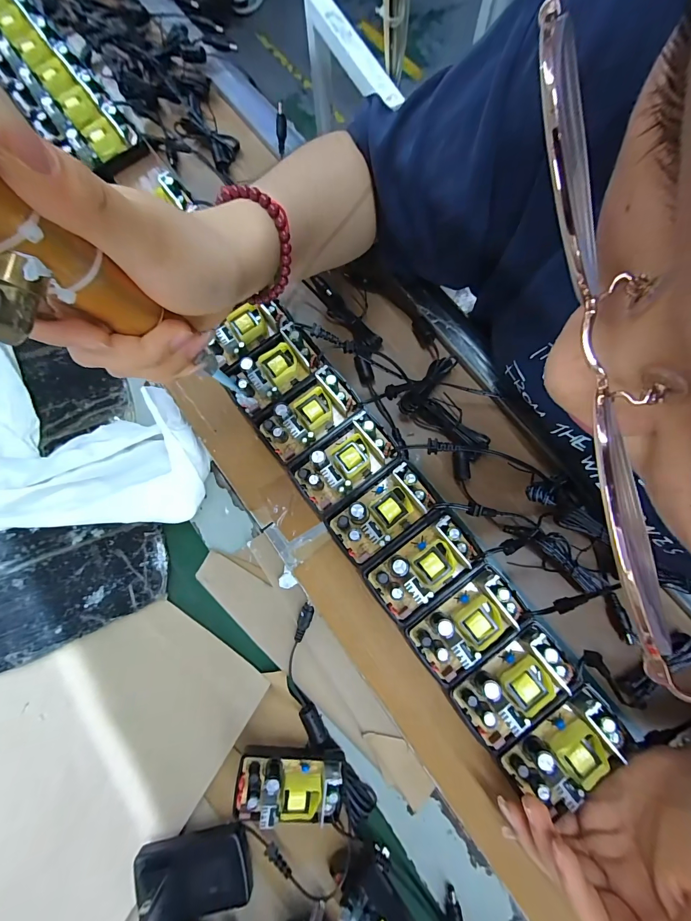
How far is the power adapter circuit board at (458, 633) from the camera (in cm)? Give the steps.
Edges: (425, 665), (514, 590)
Real span: about 8.0 cm
Span in pixels = sqrt((514 - 425)^2 + (665 - 590)^2) = 116 px
Focal length: about 350 px
Depth = focal length * real span / span in pixels = 350 * 8.0 / 116 = 24.1 cm
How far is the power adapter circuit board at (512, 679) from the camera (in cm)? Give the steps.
Edges: (469, 726), (560, 649)
Real span: about 8.0 cm
Span in pixels = sqrt((560 - 469)^2 + (726 - 649)^2) = 119 px
Depth = focal length * real span / span in pixels = 350 * 8.0 / 119 = 23.5 cm
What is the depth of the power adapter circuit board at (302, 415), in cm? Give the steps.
Edges: (269, 445), (346, 384)
Real span: about 7.9 cm
Span in pixels = sqrt((346 - 269)^2 + (445 - 384)^2) = 98 px
Depth = focal length * real span / span in pixels = 350 * 7.9 / 98 = 28.2 cm
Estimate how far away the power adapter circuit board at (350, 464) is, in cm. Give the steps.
Edges: (303, 494), (383, 431)
Real span: about 7.8 cm
Span in pixels = sqrt((383 - 303)^2 + (494 - 431)^2) = 102 px
Depth = focal length * real span / span in pixels = 350 * 7.8 / 102 = 26.8 cm
